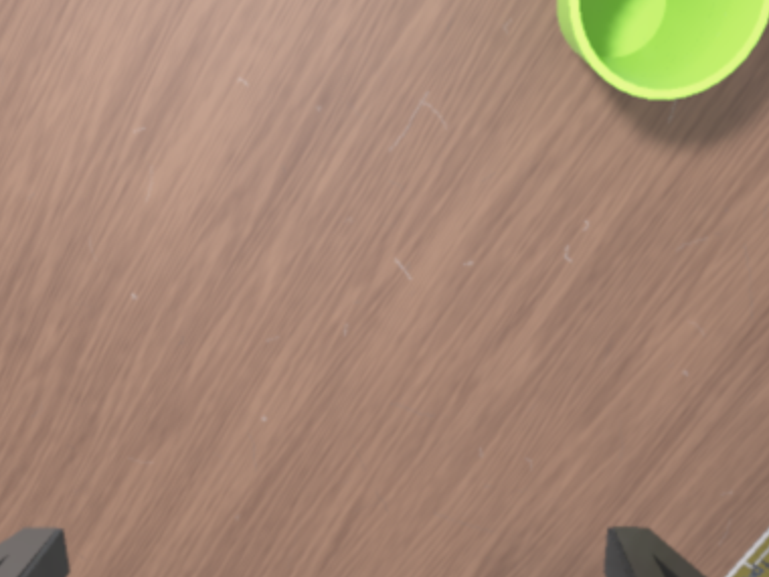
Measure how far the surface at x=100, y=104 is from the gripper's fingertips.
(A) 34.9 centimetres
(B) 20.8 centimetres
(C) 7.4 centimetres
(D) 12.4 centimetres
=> (A)
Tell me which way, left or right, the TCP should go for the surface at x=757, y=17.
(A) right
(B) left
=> (A)
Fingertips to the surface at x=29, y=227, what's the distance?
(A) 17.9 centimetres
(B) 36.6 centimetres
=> (B)
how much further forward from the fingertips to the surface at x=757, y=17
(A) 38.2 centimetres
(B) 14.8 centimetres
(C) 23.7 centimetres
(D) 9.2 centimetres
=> (C)
